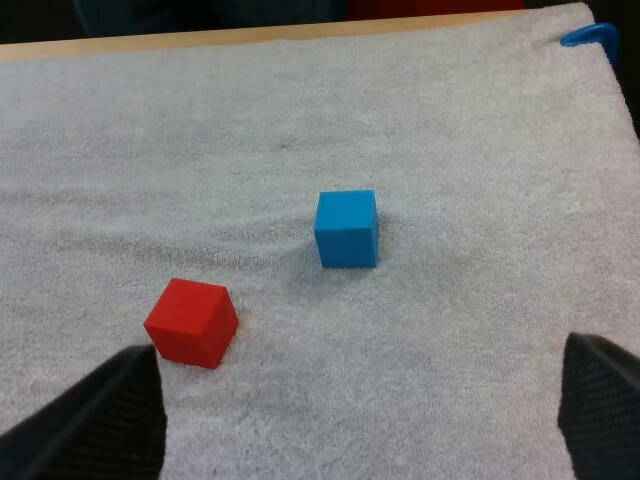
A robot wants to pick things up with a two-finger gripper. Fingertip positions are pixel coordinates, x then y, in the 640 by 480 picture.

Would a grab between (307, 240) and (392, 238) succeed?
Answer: Yes

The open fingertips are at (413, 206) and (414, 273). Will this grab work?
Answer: No

